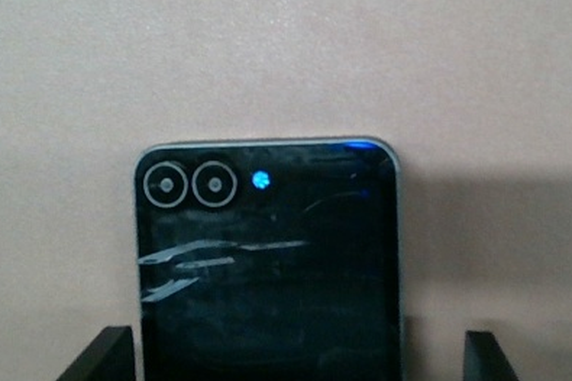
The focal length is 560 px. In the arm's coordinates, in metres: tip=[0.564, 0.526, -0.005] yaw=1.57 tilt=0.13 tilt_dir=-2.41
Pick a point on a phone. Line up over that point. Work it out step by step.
Phone: at (271, 283)
Where the gripper would land: (304, 343)
Offset right in the picture: about -0.006 m
Offset up in the picture: about 0.021 m
Picture right, in the arm's axes = (cos(yaw), sin(yaw)) = (cos(1.57), sin(1.57)) = (0.001, 1.000)
Picture up, in the arm's axes = (-sin(yaw), cos(yaw)) = (-1.000, 0.001)
Move = offset right * picture right + offset up * picture up = -0.006 * (0.001, 1.000) + 0.021 * (-1.000, 0.001) = (-0.021, -0.006) m
Target = tip + move = (0.564, 0.526) + (-0.021, -0.006) = (0.543, 0.520) m
Length of the move = sqrt((-0.021)^2 + (-0.006)^2) = 0.022 m
Lined up already (within 0.02 m)? 0.022 >= 0.02, so no
